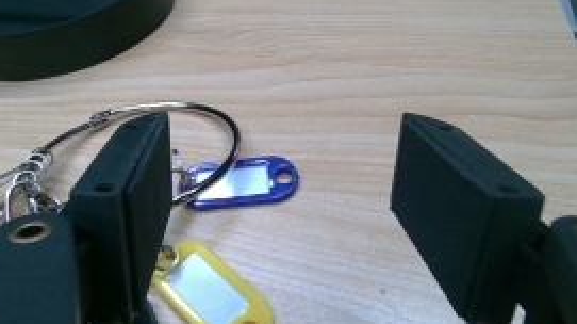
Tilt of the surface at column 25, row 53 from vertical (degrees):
4
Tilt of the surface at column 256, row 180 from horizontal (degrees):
8
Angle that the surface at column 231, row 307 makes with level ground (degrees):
1
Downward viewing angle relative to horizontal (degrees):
47
